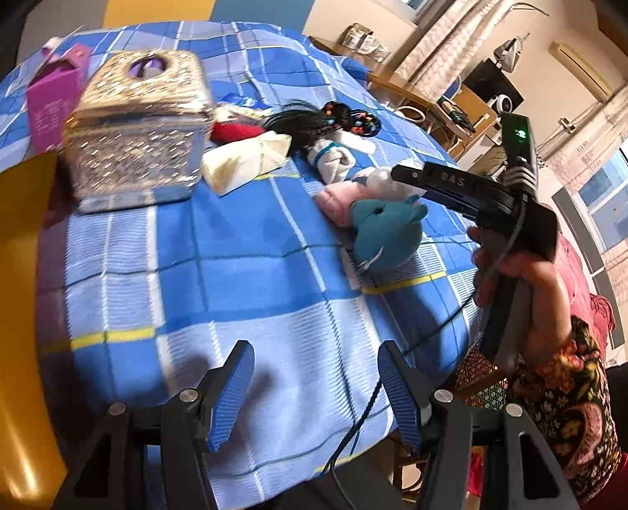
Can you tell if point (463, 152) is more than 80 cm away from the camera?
yes

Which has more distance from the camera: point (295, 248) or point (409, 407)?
point (295, 248)

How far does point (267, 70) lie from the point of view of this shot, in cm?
46.9 cm

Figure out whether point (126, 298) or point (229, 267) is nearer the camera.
point (126, 298)

